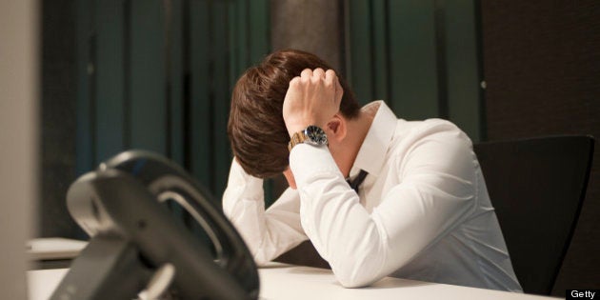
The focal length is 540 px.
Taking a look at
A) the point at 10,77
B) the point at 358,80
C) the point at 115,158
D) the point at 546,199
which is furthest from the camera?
the point at 358,80

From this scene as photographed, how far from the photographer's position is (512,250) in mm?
1285

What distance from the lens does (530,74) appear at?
225 cm

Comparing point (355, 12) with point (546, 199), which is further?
point (355, 12)

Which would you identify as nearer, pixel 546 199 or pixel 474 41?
pixel 546 199

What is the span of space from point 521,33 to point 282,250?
1.45 meters

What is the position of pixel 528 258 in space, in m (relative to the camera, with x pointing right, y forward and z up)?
(0.53, 1.24, -0.25)

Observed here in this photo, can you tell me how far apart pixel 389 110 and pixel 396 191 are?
0.38 meters

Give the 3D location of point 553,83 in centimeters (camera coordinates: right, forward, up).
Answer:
(102, 216, 27)

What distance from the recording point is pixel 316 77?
122cm

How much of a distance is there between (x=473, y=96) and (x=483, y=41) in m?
0.26

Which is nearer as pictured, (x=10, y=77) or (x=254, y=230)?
(x=10, y=77)

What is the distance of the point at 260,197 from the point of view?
5.28ft

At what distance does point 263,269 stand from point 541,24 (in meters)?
1.61

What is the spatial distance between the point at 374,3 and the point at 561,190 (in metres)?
2.12

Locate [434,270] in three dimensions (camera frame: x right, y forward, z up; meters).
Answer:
(0.32, 1.27, -0.29)

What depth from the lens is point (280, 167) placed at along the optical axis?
4.43 ft

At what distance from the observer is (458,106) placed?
2.58m

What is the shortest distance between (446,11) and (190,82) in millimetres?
2105

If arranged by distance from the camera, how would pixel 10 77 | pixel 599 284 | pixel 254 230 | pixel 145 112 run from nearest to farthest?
pixel 10 77 → pixel 254 230 → pixel 599 284 → pixel 145 112

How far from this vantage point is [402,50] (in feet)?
9.44

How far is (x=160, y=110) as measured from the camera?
3.95 meters

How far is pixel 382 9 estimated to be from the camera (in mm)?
3023
